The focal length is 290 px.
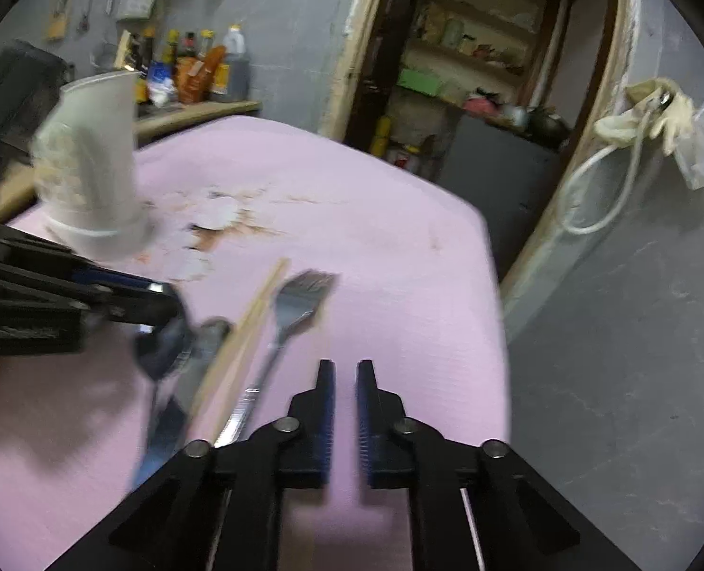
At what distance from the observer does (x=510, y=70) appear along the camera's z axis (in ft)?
4.286

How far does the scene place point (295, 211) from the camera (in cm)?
25.3

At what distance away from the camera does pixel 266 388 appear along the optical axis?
12.6cm

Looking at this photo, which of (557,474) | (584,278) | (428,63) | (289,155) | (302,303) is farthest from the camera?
(428,63)

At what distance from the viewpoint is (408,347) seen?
163mm

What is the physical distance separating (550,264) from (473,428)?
2.768 feet

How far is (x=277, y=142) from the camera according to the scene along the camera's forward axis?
1.239ft

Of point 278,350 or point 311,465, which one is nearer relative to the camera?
point 311,465

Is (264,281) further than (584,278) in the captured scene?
No

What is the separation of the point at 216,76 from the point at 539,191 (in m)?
1.217

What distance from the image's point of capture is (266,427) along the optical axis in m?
0.076

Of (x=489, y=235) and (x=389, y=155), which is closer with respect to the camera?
(x=489, y=235)

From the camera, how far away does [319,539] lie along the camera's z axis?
0.079 metres

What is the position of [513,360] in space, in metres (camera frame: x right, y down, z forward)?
(0.562, 0.256, 0.881)

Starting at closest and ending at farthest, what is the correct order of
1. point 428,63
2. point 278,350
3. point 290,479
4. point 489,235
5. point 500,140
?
point 290,479 < point 278,350 < point 500,140 < point 489,235 < point 428,63

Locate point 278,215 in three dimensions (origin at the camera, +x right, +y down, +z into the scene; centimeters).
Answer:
(-6.3, -6.1, 24.2)

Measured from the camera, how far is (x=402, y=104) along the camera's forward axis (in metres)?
1.690

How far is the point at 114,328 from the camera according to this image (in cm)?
12.6

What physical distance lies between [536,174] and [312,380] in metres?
1.208

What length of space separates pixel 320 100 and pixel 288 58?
0.547 feet

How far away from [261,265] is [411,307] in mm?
105

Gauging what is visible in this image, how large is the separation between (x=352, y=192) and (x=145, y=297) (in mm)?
239

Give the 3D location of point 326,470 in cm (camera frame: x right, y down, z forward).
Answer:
(-0.7, 5.0, 6.8)
